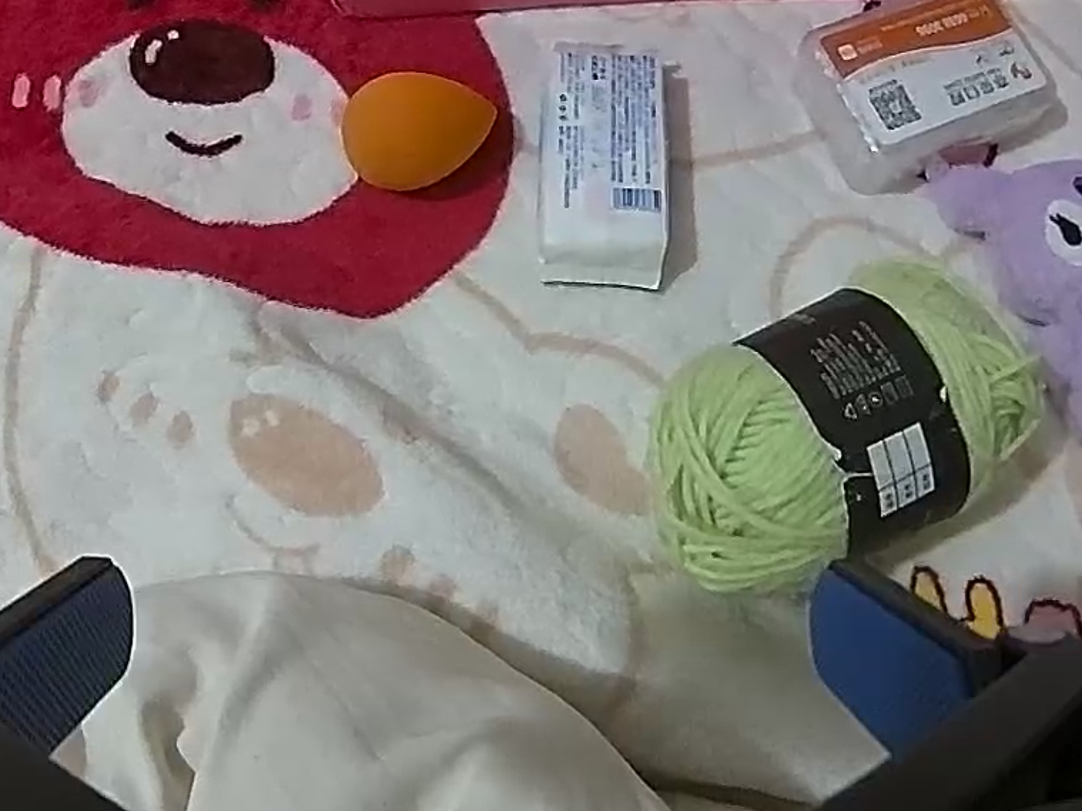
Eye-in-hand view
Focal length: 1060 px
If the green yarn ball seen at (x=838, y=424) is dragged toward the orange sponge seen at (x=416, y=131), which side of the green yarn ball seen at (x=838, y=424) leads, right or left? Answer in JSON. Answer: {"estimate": "left"}
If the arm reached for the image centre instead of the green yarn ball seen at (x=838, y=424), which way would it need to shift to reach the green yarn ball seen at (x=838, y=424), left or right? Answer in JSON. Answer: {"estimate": "right"}
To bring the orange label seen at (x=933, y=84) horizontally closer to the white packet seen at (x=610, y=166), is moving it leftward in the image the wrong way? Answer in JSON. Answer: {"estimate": "no"}
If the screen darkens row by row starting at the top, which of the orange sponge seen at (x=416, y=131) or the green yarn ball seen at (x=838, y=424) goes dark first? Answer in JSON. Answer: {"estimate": "the orange sponge"}
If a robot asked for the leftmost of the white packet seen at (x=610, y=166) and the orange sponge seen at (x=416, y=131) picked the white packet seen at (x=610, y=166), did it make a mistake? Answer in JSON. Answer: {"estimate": "yes"}
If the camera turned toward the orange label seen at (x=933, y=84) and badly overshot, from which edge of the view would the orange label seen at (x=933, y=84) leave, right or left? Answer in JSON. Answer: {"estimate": "left"}
